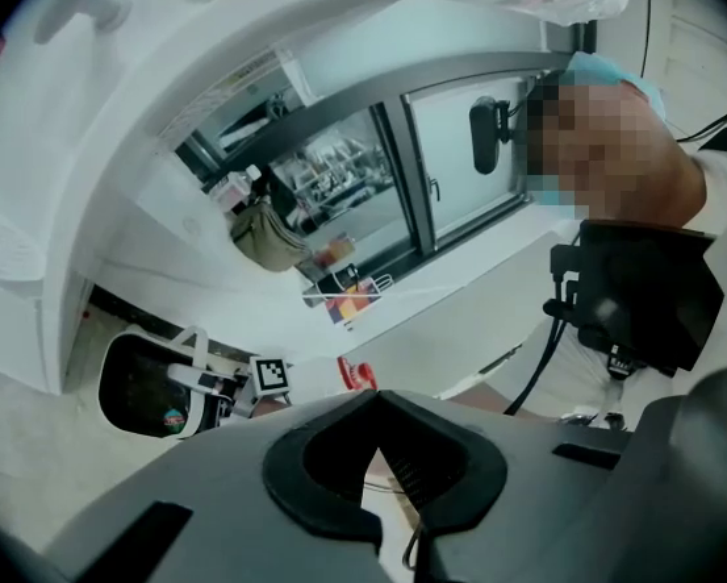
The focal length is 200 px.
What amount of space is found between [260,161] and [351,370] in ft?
2.366

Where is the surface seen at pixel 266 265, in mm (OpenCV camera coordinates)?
(-327, -89, 630)

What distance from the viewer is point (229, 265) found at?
50.7cm

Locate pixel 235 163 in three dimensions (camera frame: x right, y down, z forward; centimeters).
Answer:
(-38.6, -38.3, 48.4)

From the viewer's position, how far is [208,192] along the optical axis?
48.4 cm

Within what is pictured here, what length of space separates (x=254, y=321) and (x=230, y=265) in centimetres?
22.2

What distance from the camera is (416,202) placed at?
0.865 metres

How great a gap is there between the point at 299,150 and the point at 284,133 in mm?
328

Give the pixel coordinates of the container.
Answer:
[145,386]

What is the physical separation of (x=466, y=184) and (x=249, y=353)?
136.8 cm

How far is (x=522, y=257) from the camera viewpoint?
3.197 ft

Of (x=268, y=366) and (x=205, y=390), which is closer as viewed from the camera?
(x=205, y=390)

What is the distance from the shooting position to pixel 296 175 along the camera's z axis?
2.788 feet

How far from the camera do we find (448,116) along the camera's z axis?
63.6cm

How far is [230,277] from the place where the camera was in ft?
1.661

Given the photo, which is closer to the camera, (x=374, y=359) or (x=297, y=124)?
(x=297, y=124)

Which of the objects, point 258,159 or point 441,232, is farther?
point 441,232

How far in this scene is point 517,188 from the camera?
1.071m
